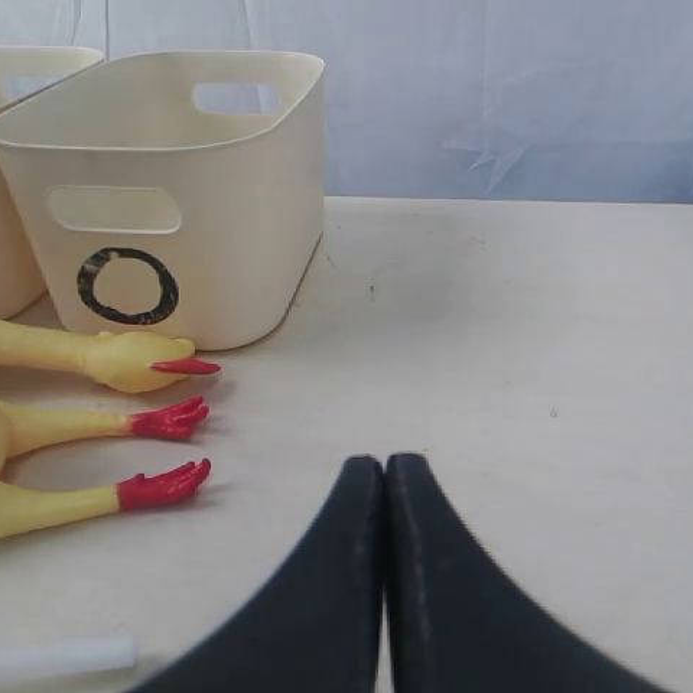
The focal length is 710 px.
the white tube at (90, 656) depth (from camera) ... 287 mm.
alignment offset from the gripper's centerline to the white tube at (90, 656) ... Left 116 mm, down 156 mm.
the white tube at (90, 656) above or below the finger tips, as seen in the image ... Below.
